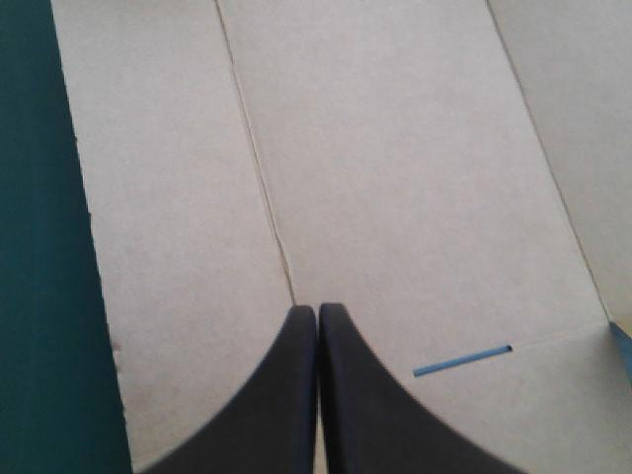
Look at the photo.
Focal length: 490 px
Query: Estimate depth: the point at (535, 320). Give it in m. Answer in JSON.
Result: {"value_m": 0.29}
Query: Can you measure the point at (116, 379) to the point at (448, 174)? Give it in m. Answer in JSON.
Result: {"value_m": 0.23}
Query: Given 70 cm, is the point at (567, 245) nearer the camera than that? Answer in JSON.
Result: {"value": true}
